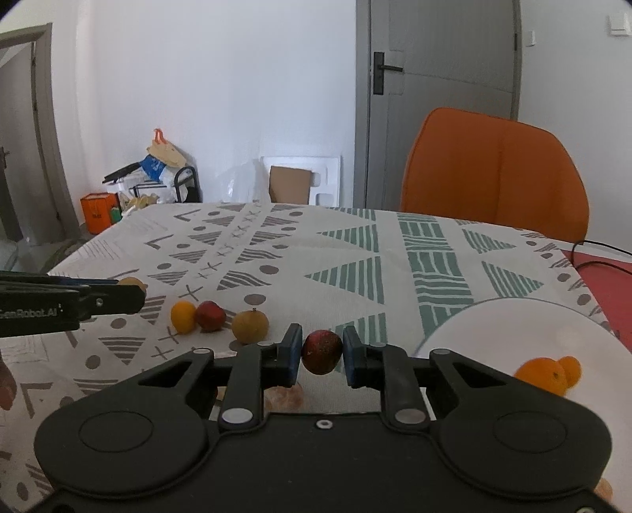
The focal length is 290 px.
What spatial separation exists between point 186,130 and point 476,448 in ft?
6.445

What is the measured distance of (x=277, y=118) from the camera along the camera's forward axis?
1.469 metres

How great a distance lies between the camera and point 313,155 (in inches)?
61.02

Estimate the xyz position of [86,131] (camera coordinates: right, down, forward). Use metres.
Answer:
(-1.951, -1.056, 1.644)

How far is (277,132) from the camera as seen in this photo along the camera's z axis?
1.511m

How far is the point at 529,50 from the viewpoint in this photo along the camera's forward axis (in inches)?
35.81

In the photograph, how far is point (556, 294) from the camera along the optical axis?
239 mm

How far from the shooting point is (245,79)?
4.499 ft

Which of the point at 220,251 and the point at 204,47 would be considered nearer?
the point at 220,251

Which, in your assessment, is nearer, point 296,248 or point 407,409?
point 407,409

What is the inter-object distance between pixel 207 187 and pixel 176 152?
0.311 metres

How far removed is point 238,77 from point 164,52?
603 mm

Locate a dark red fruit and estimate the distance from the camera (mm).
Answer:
(322, 352), 116 mm

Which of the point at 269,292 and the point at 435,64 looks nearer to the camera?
the point at 269,292

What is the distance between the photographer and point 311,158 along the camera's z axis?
1.539 m

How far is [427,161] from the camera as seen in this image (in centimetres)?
54.0

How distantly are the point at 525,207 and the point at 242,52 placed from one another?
5.119 feet

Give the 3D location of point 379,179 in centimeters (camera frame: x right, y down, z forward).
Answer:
(29.2, -44.1, 153.7)
